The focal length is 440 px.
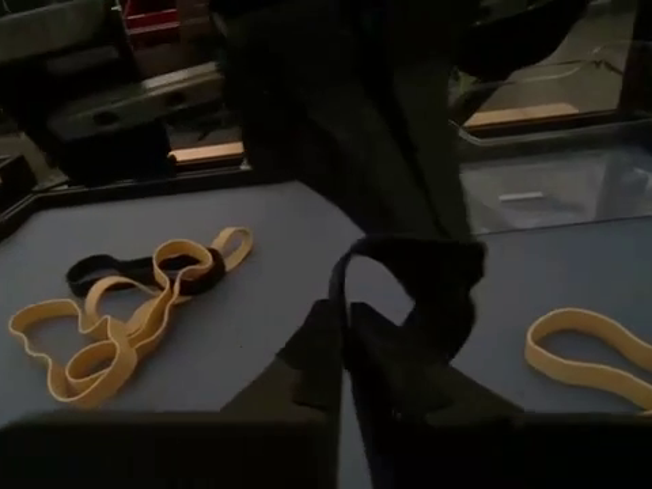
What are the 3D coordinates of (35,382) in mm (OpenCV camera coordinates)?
(-197, 93, 287)

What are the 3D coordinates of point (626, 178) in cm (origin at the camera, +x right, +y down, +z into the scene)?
(28.2, -6.2, 42.0)

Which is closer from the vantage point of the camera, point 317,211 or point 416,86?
point 416,86

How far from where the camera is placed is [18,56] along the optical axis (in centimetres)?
9.6

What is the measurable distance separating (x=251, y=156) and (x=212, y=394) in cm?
17.4

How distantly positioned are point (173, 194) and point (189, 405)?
34.5 cm

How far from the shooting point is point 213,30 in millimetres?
116

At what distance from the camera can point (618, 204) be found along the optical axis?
1.252 ft

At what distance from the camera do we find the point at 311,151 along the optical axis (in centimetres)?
12.3

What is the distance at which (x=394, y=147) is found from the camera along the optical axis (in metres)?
0.110

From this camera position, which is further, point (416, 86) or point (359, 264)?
point (359, 264)

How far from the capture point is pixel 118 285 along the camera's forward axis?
36.5 centimetres

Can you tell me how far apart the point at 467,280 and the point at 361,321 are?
0.096ft

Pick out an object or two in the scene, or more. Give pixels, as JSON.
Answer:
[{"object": "small black rubber band", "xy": [406, 258]}]

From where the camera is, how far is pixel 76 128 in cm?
12.2

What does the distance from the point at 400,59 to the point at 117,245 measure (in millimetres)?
409

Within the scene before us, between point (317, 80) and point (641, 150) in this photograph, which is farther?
point (641, 150)

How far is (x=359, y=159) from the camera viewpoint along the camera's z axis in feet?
0.355
